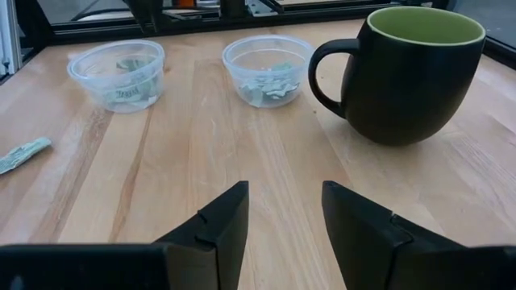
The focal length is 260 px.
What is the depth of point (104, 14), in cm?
57.8
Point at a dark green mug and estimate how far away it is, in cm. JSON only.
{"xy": [411, 72], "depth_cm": 18.9}
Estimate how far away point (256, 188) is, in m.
0.221
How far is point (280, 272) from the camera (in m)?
0.170
